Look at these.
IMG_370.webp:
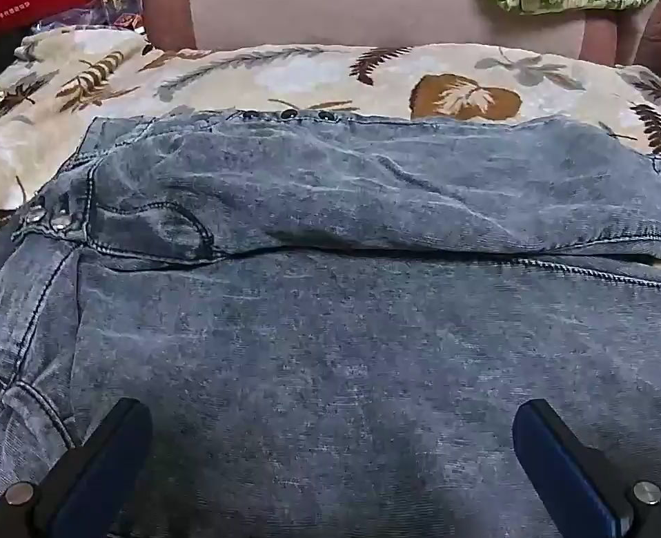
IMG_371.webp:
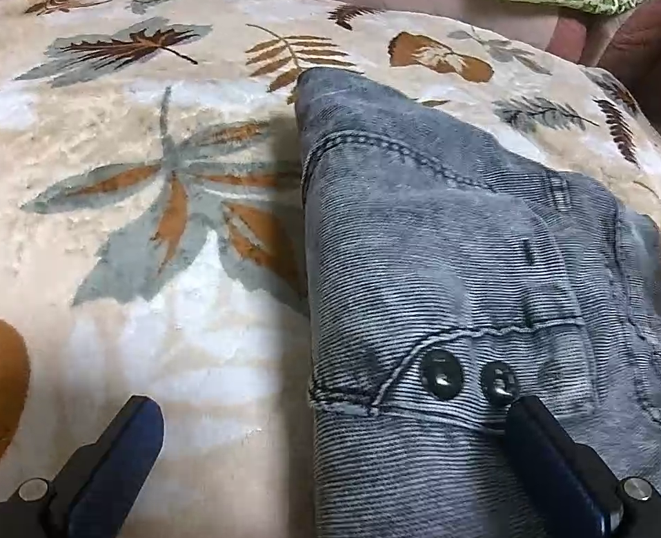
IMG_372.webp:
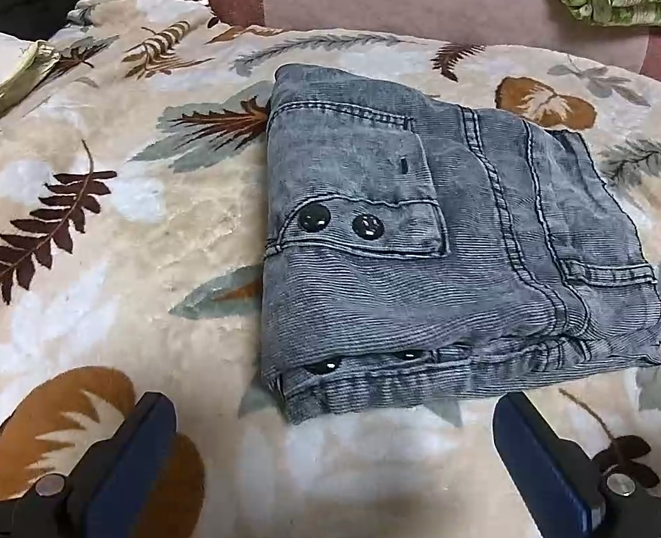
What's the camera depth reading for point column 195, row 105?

35.8 centimetres.

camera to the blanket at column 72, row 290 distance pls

21.8 centimetres.

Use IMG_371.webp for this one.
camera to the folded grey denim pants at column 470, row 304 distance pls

12.4 centimetres.

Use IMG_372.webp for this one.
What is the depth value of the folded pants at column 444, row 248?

18.5 centimetres.

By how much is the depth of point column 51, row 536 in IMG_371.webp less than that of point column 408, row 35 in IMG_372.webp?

47.3 centimetres.

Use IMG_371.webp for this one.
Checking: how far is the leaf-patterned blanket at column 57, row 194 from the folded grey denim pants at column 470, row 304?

18.8 centimetres.

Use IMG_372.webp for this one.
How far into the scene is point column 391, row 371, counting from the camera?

15.7 centimetres.

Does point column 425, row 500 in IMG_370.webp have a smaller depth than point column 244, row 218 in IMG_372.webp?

Yep.

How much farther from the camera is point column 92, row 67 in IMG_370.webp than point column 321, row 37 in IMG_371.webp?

7.6 centimetres.

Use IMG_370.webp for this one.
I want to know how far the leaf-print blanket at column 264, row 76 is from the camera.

43.7 centimetres.

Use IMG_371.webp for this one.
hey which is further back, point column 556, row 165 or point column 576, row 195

Point column 556, row 165.

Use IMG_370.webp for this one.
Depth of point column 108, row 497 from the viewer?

7.3 centimetres.

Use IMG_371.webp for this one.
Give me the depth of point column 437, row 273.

12.7 centimetres.

